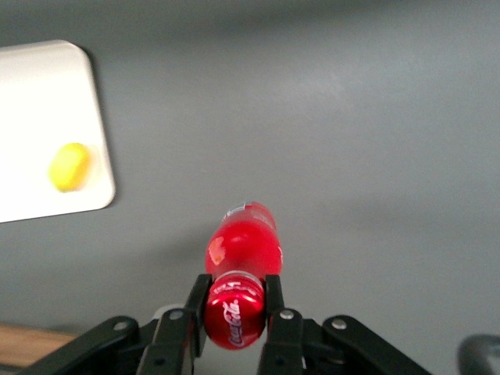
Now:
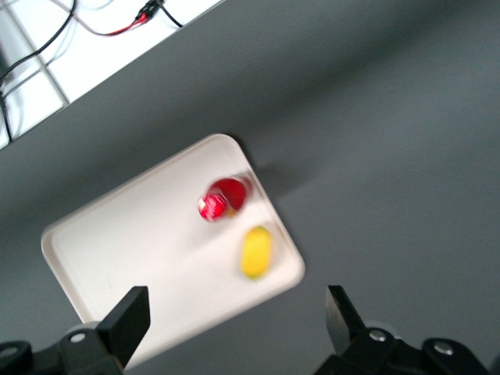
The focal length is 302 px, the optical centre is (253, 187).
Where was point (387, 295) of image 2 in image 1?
[194, 259]
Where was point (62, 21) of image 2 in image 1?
out of view
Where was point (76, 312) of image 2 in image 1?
out of view
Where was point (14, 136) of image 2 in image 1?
out of view
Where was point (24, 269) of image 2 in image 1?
out of view
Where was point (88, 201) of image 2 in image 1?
out of view
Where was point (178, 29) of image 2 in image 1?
out of view
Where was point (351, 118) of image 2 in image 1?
[210, 81]
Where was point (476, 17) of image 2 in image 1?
[352, 29]
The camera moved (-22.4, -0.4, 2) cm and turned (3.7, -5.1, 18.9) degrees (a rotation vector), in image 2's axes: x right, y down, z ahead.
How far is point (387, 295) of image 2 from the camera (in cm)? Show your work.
In image 1: (194, 259)
Lens distortion: small
Corrected for the turn = (194, 259) rotated by (-3.7, 5.1, -18.9) degrees = (250, 290)
Parallax in x = 250 - 387 = -137 px
Pixels from centre = 250 - 253 = -3 px
Depth = (focal length · move right - pixels from centre · move ahead) / parallax = (302 · (-22.4) - (-3) · 2) / (-137) = (-6764.8 - (-6)) / (-137) = -6758.8 / (-137) = 49.3 cm
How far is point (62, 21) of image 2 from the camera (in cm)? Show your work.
In image 1: out of view, so can't triangulate
Estimated depth ≈ 48.6 cm
